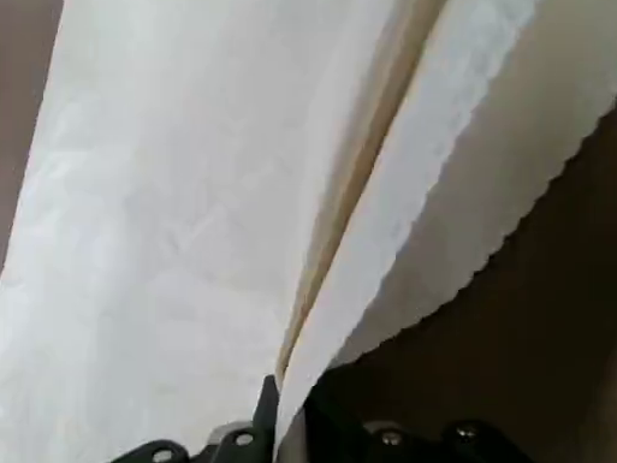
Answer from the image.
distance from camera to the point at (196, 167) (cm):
19
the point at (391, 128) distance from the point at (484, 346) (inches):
3
